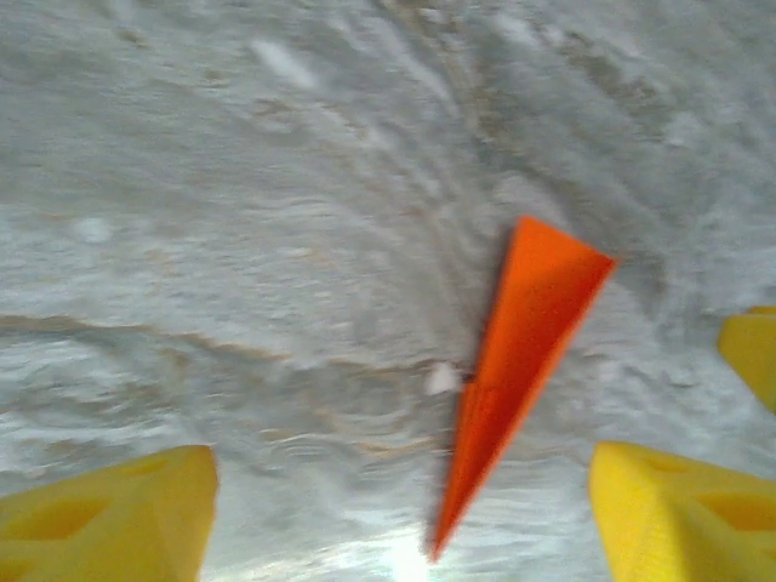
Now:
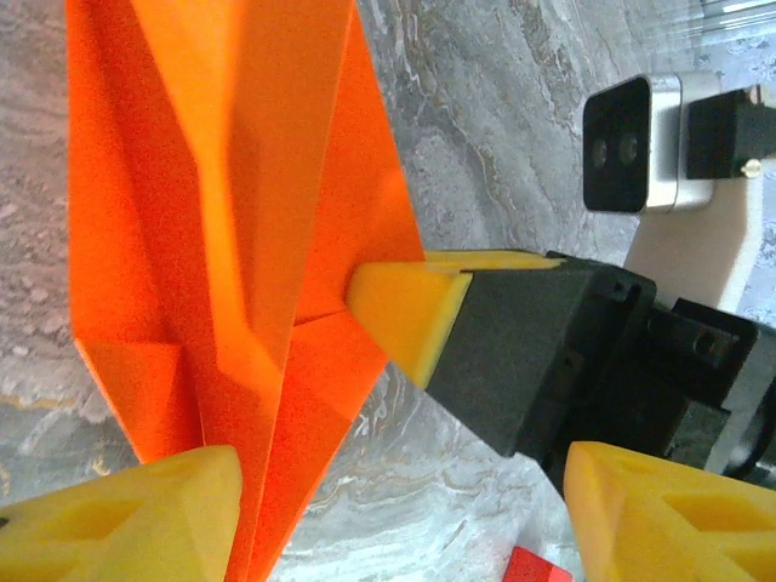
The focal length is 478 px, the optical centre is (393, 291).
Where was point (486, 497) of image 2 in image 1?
hidden
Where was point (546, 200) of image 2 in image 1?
[647, 209]
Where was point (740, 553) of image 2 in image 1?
on the gripper
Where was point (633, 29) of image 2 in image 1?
[738, 33]
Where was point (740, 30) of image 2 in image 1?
out of view
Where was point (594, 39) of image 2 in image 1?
[680, 59]
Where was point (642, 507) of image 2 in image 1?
on the gripper
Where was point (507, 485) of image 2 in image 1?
hidden
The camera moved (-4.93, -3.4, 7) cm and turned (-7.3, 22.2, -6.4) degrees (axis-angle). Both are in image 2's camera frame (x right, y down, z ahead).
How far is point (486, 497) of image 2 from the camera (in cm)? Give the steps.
Match in image 1: hidden, so can't triangulate
Depth ≈ 30.3 cm
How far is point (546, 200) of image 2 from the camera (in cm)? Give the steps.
Match in image 1: (647, 209)
Lens distortion: small
With the camera's turn undone = (647, 209) rotated by (7.3, -22.2, 6.4) degrees = (455, 174)
Disparity in x = 455 - 546 = -91 px
Pixels from centre = 455 - 393 = 62 px
Depth = (focal length · move right - pixels from centre · move ahead) / disparity = (478 · (-4.93) - 62 · 7) / (-91) = (-2356.54 - 434) / (-91) = -2790.54 / (-91) = 30.7 cm
